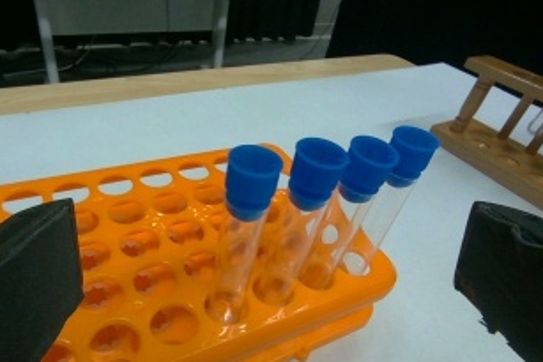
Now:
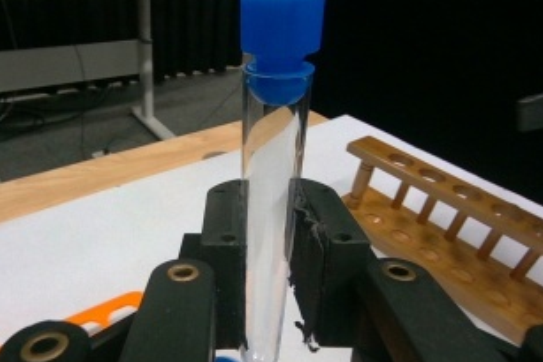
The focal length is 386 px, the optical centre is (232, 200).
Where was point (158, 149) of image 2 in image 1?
[254, 71]
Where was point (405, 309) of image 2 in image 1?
on the gripper
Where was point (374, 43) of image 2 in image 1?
[469, 9]
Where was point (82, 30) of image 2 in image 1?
out of view
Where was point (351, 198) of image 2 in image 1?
[457, 121]
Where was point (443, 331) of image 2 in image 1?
on the gripper
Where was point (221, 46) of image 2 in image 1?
[294, 15]
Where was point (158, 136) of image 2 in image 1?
hidden
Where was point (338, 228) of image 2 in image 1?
on the gripper
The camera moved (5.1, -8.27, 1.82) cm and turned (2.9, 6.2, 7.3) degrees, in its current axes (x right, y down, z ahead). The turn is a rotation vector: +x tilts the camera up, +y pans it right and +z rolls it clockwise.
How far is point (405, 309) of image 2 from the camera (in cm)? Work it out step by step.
Match in image 1: it moves with the camera, so can't triangulate
Depth by eye ≈ 6.1 cm
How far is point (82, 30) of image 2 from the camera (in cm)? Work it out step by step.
Match in image 1: out of view, so can't triangulate
Depth by eye ≈ 188.1 cm
